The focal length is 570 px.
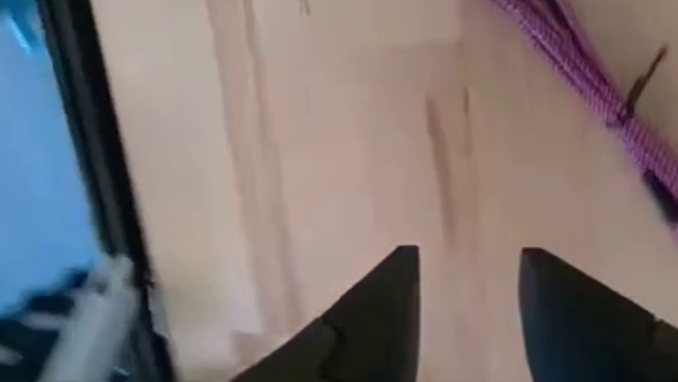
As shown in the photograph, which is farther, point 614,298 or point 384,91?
point 384,91

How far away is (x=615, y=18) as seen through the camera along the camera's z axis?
19.1 centimetres

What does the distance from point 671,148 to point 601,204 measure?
0.111 ft

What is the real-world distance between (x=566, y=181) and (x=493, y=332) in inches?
3.05

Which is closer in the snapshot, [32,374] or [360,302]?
[360,302]

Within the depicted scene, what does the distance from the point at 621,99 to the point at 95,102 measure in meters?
0.248

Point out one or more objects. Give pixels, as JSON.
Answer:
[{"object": "pink cable", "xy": [608, 99]}]

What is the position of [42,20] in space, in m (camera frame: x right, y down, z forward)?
(-0.144, -0.085, 0.301)

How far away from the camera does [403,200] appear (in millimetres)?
249

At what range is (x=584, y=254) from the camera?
22.1 cm

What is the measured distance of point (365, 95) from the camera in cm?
24.2

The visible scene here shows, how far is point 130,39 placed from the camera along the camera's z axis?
0.937 feet

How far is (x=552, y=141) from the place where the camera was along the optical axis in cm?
21.3

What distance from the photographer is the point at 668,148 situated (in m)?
0.184

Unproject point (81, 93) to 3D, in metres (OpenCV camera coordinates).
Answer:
(-0.127, -0.049, 0.304)

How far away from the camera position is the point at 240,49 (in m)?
0.261

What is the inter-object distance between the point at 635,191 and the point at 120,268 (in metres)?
0.263

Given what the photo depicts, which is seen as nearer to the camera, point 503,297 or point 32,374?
point 503,297
